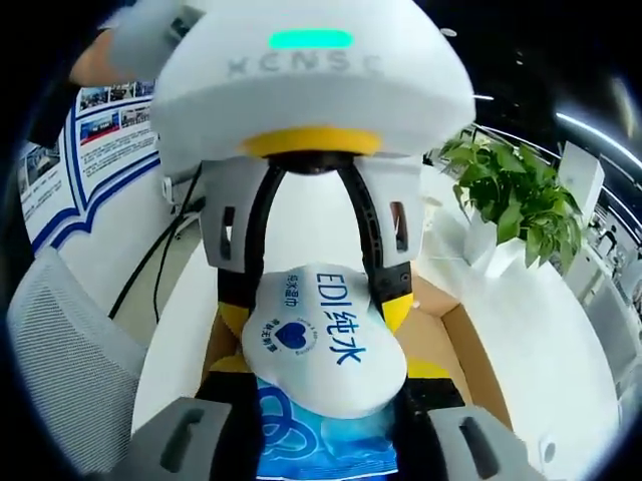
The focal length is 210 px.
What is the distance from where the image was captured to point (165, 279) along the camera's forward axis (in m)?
1.22

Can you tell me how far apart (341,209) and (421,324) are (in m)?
0.40

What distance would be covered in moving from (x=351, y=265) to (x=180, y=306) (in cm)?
30.8

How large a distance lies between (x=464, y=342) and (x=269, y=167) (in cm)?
29.9

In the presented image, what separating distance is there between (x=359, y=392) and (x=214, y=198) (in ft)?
0.34

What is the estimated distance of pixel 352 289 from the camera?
0.396 ft

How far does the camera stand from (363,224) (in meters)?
0.10

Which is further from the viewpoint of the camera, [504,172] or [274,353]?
[504,172]

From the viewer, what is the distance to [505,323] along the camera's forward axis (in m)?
0.29

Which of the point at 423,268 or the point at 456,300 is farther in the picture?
the point at 423,268

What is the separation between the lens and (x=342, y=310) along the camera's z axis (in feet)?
0.34

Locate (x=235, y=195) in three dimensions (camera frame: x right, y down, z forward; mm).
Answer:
(-44, -29, 88)

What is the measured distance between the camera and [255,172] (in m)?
0.08

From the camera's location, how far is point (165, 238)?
153.0 cm

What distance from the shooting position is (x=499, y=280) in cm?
39.7

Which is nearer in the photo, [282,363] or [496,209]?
[282,363]

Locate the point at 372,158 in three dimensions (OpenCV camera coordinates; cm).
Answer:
(1.8, -4.2, 8.1)

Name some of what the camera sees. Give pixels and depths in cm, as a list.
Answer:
- open shoe box (466, 342): 22.7 cm
